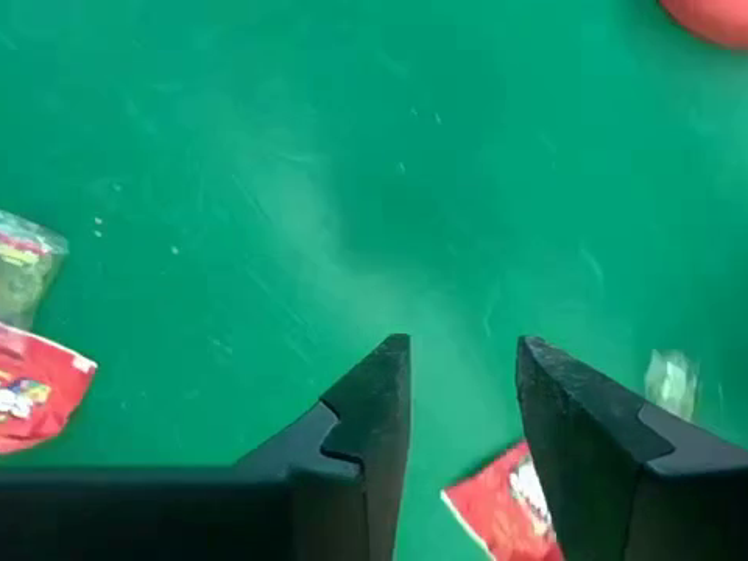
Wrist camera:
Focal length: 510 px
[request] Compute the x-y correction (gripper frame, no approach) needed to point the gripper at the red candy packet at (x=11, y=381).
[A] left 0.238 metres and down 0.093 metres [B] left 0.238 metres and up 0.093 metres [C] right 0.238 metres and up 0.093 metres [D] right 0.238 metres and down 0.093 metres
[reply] [A] left 0.238 metres and down 0.093 metres
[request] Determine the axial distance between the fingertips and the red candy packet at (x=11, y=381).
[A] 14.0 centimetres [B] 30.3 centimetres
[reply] [A] 14.0 centimetres
